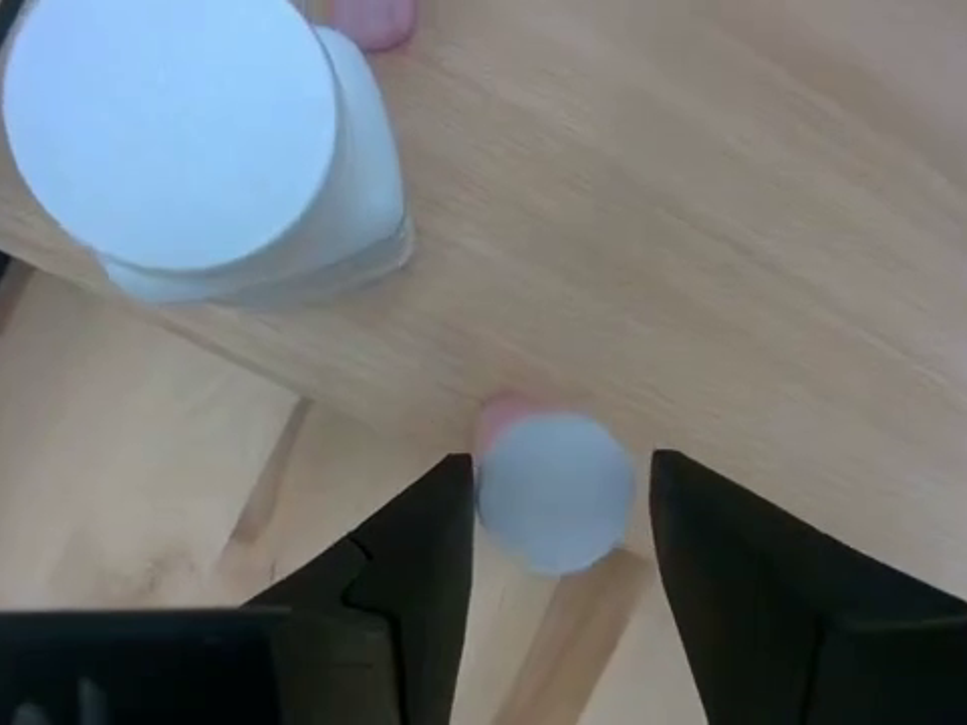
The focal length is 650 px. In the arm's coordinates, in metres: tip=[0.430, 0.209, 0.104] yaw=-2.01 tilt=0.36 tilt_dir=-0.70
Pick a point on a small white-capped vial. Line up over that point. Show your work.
Small white-capped vial: at (553, 494)
Spot straight below the gripper: (562, 482)
Offset right in the image ≈ -0.002 m
Offset up in the image ≈ -0.001 m
Image right, in the arm's axes = (cos(yaw), sin(yaw)) = (cos(-2.01), sin(-2.01)) = (-0.425, -0.905)
Image up, in the arm's axes = (-sin(yaw), cos(yaw)) = (0.905, -0.425)
Move = offset right × image right + offset up × image up = -0.002 × (-0.425, -0.905) + (-0.001) × (0.905, -0.425) = (0.000, 0.002) m
Goal = tip + move = (0.430, 0.209) + (0.000, 0.002) = (0.430, 0.211) m
Length of the move = √(0.000² + 0.002²) = 0.002 m
Already lined up (within 0.02 m)? 0.002 < 0.02, so yes
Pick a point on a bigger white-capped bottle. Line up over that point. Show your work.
Bigger white-capped bottle: at (190, 148)
Spot straight below the gripper: (562, 482)
Offset right in the image ≈ -0.049 m
Offset up in the image ≈ 0.045 m
Image right, in the arm's axes = (cos(yaw), sin(yaw)) = (cos(-2.01), sin(-2.01)) = (-0.425, -0.905)
Image up, in the arm's axes = (-sin(yaw), cos(yaw)) = (0.905, -0.425)
Move = offset right × image right + offset up × image up = -0.049 × (-0.425, -0.905) + 0.045 × (0.905, -0.425) = (0.062, 0.025) m
Goal = tip + move = (0.430, 0.209) + (0.062, 0.025) = (0.492, 0.234) m
Length of the move = √(0.062² + 0.025²) = 0.067 m
Already lined up (within 0.02 m)? 0.067 ≥ 0.02, so no
